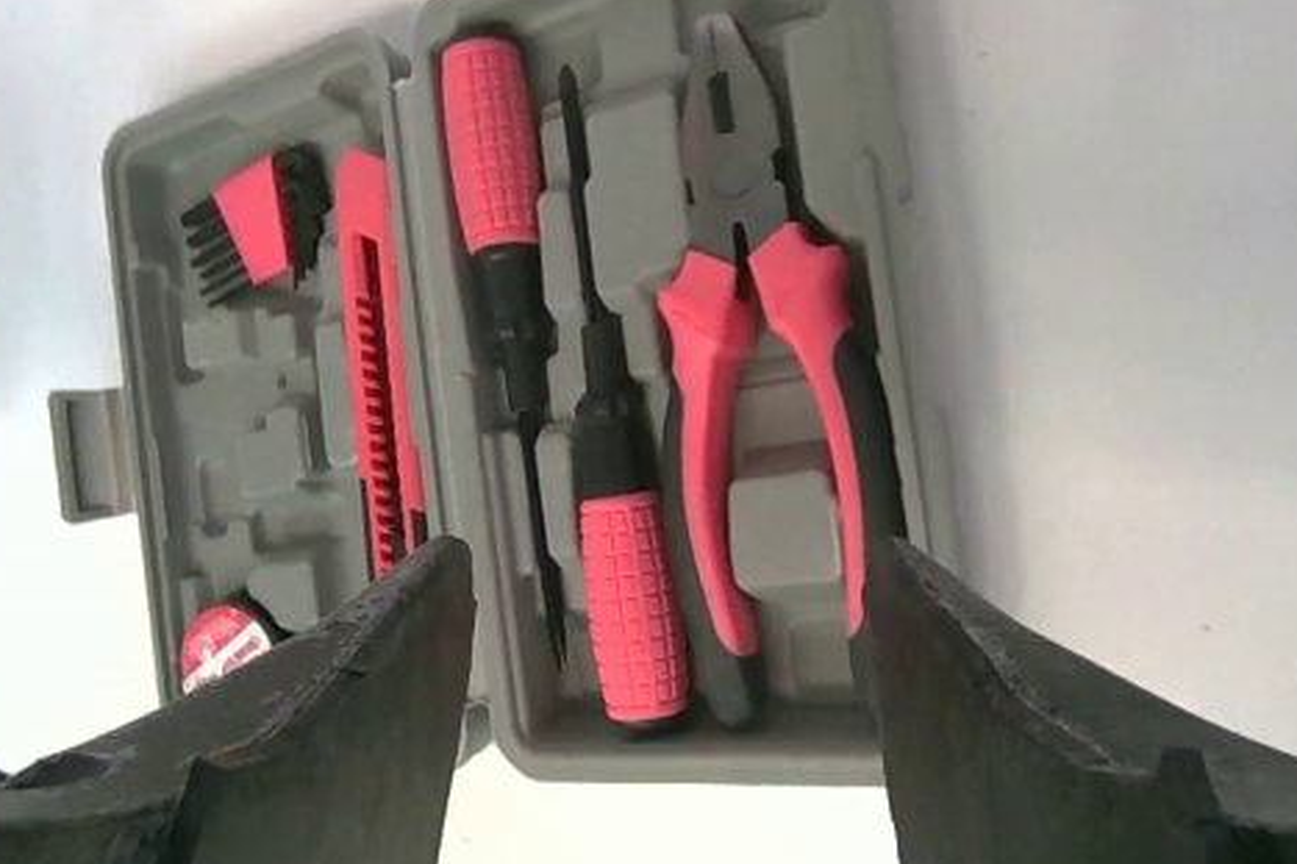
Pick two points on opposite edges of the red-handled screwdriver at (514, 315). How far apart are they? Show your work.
True size ~ 15.9 cm
Endpoints: (478, 38), (561, 666)
Apparent size = sqrt((561 - 478)**2 + (666 - 38)**2) = 633 px
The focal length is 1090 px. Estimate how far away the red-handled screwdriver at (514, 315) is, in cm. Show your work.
Depth = focal length * true size / apparent size = 1090 * 15.9 / 633 = 27.4 cm
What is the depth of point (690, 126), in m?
0.248
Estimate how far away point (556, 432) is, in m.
0.270
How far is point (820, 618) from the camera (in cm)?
24.2
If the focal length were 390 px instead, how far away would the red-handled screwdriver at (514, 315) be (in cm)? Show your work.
Depth = focal length * true size / apparent size = 390 * 15.9 / 633 = 9.8 cm
